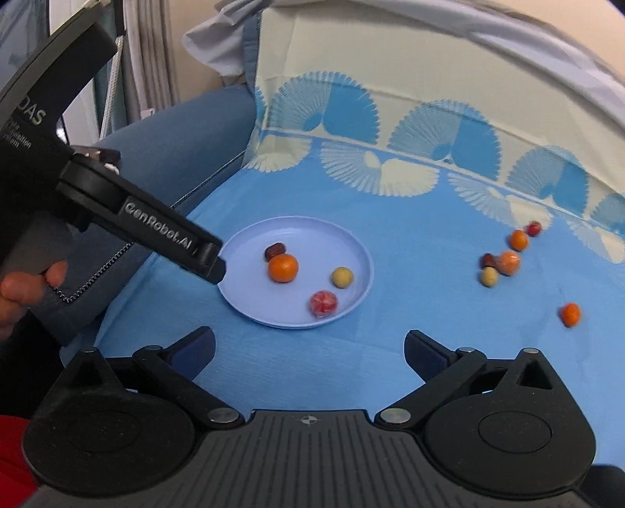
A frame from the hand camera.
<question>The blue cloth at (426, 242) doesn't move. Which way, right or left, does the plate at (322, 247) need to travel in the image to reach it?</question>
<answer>Right.</answer>
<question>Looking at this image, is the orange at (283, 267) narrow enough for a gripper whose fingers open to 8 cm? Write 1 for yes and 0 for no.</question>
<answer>1</answer>
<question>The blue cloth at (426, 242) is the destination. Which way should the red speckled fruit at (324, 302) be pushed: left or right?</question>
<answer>Right.</answer>
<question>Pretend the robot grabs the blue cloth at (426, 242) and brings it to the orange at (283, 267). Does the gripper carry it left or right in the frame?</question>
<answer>Left.</answer>
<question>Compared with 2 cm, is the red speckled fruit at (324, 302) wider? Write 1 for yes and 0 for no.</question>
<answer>1</answer>
